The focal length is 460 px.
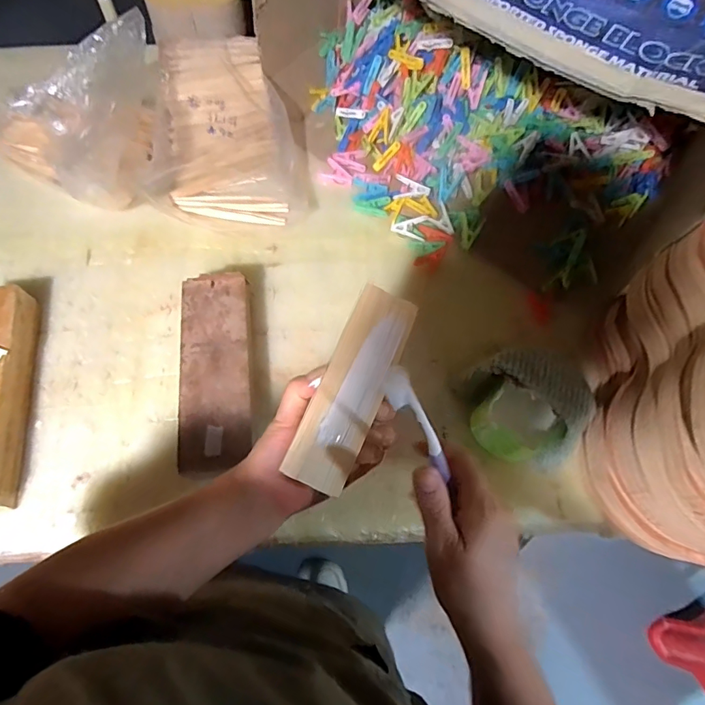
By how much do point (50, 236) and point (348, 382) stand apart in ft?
1.925

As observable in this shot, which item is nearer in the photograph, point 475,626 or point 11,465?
point 475,626

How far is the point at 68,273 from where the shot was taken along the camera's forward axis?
2.118ft

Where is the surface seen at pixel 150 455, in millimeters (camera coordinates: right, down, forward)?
(-254, 128, 560)

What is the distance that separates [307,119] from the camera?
0.780 meters

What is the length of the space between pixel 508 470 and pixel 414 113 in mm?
549

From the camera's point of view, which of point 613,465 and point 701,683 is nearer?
point 613,465

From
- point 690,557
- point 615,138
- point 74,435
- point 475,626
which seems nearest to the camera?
point 475,626

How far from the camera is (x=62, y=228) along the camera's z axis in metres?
0.675

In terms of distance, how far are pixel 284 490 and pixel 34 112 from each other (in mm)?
686

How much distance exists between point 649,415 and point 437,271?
0.324 metres

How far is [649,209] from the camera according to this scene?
2.368 ft

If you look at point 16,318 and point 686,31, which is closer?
point 686,31

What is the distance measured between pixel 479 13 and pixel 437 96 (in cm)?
29.5

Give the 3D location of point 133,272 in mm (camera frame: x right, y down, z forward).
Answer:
(-320, -117, 648)

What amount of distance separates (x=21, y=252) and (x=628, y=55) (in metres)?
0.781

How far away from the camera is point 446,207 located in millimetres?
705

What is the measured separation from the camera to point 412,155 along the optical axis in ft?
2.427

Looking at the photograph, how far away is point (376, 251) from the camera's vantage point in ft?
2.280

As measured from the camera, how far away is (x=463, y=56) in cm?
72.7

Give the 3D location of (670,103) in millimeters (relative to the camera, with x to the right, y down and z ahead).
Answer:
(267, -212, 410)

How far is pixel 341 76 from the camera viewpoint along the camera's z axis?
0.773 meters

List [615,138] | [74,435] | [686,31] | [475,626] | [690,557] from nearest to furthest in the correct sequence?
1. [475,626]
2. [686,31]
3. [690,557]
4. [74,435]
5. [615,138]
